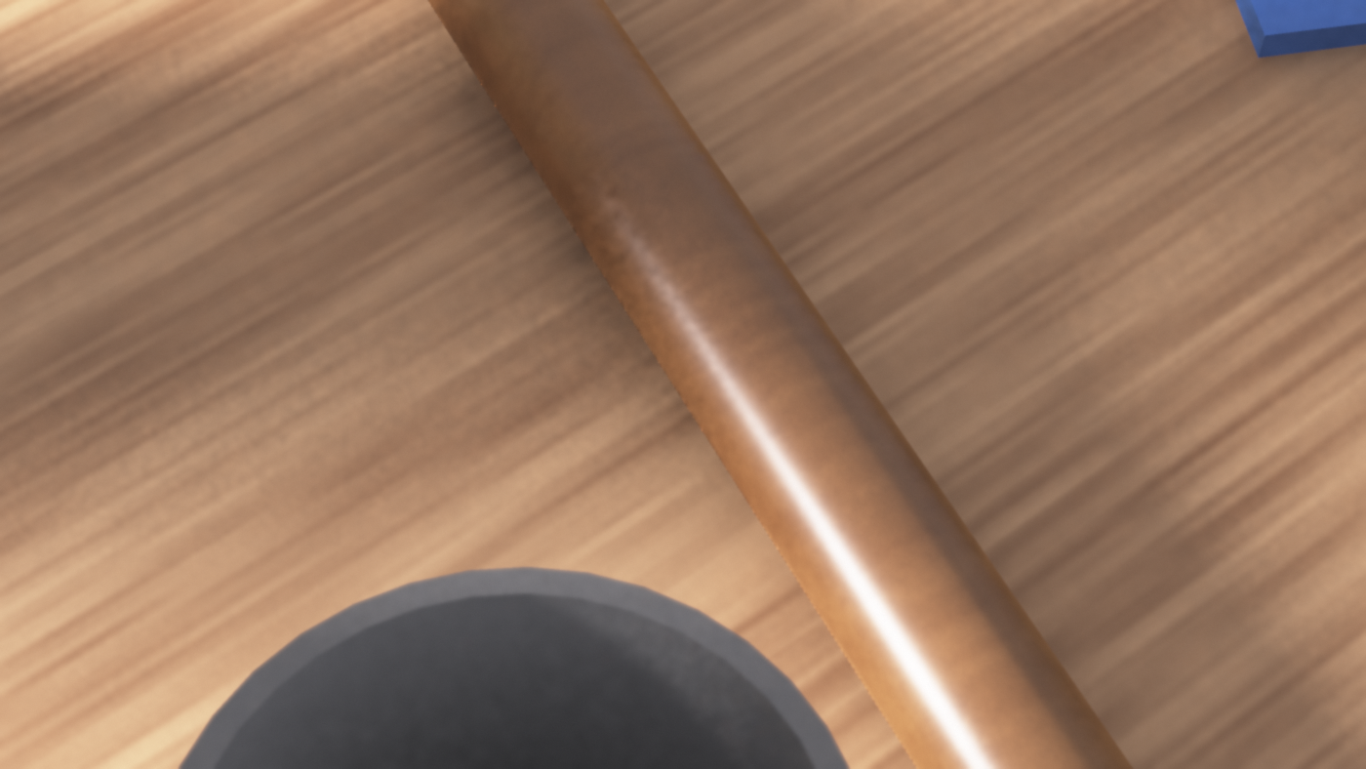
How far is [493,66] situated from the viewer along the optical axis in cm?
41.2

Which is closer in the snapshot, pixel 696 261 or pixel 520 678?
pixel 520 678

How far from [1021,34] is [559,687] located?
0.216m

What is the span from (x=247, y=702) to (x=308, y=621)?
0.135m

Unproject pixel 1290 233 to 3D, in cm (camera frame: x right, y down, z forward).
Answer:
(10.1, -2.5, 41.8)

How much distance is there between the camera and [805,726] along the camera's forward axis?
240 millimetres

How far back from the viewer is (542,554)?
381mm

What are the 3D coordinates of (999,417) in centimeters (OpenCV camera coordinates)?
(5.0, 0.5, 39.7)

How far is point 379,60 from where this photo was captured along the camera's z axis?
0.437 meters

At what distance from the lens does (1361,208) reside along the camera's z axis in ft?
1.381

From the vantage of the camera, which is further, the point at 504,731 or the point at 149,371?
the point at 149,371

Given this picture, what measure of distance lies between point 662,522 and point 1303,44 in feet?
0.483

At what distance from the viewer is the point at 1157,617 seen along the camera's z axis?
1.236 ft

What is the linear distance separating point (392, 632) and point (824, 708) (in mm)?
131

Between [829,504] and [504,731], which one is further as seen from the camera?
[829,504]

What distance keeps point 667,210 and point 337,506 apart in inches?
2.68

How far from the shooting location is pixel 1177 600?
378 mm

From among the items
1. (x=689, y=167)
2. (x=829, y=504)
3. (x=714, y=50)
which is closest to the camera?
(x=829, y=504)

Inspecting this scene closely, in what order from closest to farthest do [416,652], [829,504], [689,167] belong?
[416,652], [829,504], [689,167]

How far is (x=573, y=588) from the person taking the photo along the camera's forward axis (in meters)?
0.248

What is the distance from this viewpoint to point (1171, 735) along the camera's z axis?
36.6 centimetres

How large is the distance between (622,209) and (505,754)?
13.7 cm

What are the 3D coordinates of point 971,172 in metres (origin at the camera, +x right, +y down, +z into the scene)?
(0.049, -0.036, 0.424)
